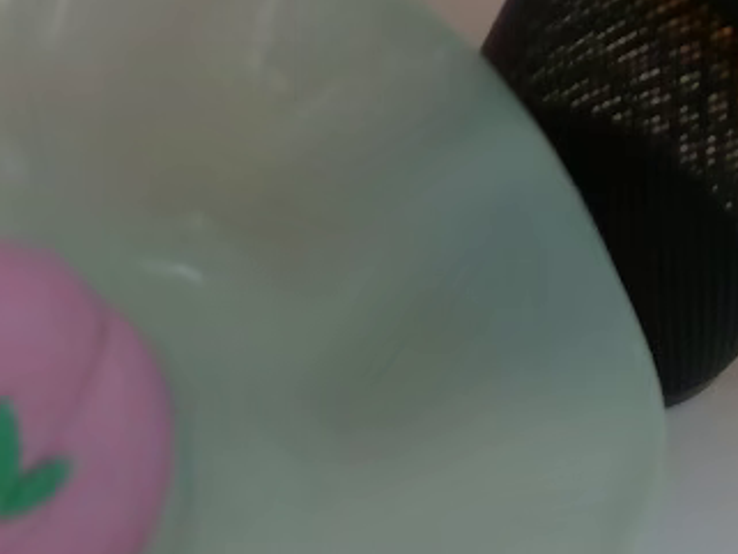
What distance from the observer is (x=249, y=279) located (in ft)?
0.90

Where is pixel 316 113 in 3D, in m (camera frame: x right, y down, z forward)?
(-0.010, -0.031, 0.267)

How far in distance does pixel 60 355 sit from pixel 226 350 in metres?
0.06

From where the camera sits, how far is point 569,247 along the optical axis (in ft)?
0.78

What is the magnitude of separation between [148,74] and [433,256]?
0.221ft

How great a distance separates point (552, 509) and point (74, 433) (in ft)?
0.25

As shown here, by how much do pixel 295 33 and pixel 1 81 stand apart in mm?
58

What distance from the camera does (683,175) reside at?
24.2 cm

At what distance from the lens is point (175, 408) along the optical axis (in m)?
0.26

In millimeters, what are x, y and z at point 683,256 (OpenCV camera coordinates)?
(57, -4, 255)

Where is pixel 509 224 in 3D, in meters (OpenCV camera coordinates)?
(0.024, -0.009, 0.244)

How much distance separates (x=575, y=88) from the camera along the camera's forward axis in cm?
24.7

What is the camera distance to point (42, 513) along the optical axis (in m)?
0.21

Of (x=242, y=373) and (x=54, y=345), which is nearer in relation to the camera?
(x=54, y=345)

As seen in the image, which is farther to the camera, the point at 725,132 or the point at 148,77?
the point at 148,77

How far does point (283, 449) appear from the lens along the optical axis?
256 mm

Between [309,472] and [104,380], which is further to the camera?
[309,472]

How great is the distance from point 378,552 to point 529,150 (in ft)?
0.24

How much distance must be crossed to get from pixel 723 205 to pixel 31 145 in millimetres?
131

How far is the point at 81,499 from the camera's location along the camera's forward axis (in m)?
0.21

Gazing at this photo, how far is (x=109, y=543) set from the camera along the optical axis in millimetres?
216
